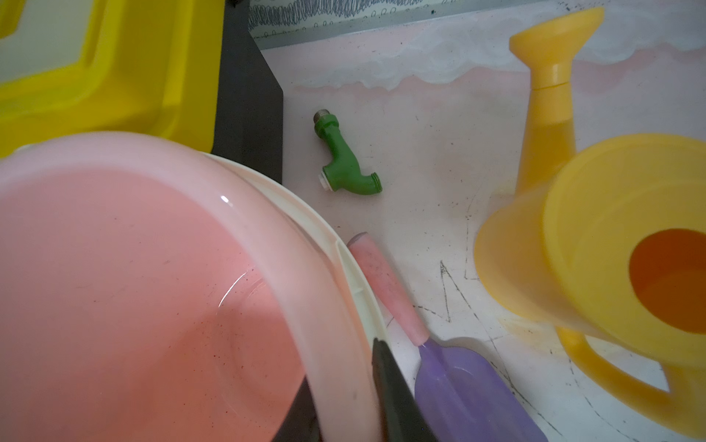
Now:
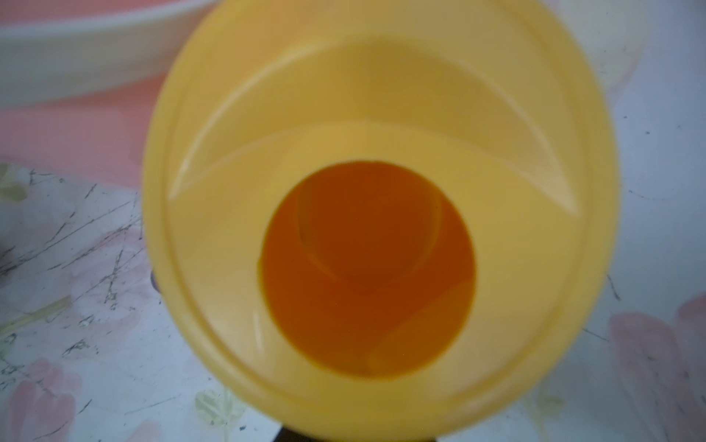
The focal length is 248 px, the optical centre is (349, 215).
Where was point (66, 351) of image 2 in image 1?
out of view
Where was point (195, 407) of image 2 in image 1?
out of view
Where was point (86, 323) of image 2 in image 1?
out of view
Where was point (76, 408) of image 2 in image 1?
out of view
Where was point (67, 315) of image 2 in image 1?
out of view
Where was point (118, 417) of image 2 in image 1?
out of view
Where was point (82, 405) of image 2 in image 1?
out of view
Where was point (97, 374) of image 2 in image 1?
out of view
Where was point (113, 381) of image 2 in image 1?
out of view
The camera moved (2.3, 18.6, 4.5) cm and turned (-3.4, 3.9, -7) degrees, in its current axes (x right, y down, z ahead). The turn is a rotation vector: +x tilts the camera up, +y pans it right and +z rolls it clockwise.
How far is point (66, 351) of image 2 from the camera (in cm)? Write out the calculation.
Same point in image 1: out of view, so can't triangulate
Depth by eye ≈ 17.9 cm
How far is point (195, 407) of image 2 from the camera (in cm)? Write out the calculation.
Same point in image 1: out of view, so can't triangulate
Depth by eye ≈ 16.3 cm
